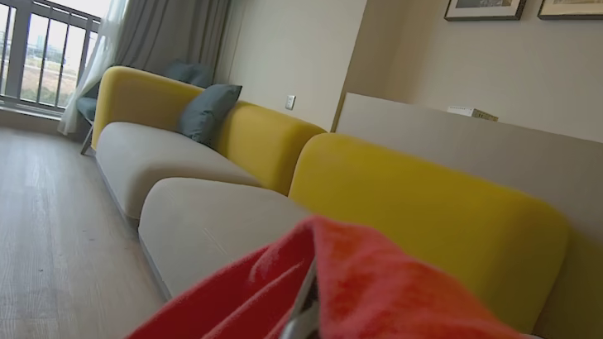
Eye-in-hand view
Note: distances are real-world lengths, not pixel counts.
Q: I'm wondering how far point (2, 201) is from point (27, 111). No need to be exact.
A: Roughly 158cm.
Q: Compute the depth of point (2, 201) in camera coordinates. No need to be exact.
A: Roughly 176cm.
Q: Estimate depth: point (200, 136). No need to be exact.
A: Roughly 237cm.
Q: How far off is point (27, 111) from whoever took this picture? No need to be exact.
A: Roughly 306cm.
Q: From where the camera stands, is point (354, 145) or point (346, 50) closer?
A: Point (354, 145).
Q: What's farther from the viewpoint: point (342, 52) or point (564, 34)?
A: Point (342, 52).
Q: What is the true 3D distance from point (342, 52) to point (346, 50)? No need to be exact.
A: Roughly 3cm.
